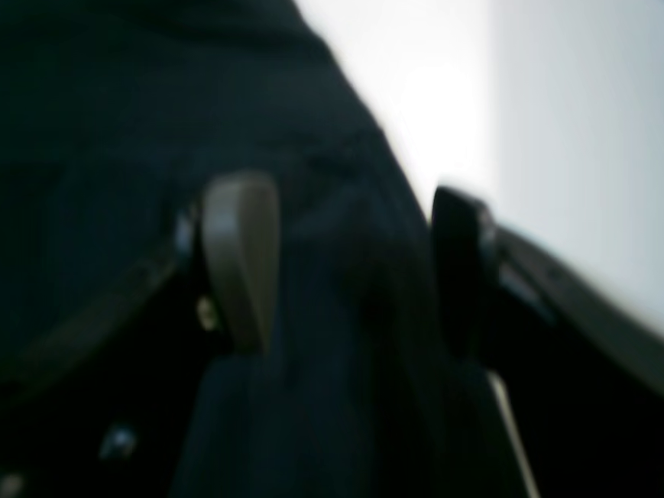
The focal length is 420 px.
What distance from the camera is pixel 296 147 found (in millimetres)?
145

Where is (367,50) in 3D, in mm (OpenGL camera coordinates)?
(15, 82, -171)

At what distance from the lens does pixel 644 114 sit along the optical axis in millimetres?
168

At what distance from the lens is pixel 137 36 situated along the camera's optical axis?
0.155 meters

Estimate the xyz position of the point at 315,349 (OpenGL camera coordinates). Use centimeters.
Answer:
(-0.5, -3.3, -13.9)

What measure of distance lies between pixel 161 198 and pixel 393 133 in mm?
89

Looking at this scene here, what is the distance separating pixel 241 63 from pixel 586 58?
14.4 centimetres

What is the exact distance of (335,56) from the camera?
17.0 centimetres

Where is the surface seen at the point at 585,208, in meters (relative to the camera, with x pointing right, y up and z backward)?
(0.102, 0.016, -0.162)

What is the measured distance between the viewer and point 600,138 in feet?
0.545

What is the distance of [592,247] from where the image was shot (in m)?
0.159

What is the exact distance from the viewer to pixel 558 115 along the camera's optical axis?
0.549ft

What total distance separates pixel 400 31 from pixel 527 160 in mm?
75

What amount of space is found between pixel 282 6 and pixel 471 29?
79mm

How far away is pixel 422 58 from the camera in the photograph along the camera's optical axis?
6.71 inches

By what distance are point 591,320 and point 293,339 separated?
0.094 meters

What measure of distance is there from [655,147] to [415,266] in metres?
0.121

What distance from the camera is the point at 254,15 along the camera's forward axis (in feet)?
0.518
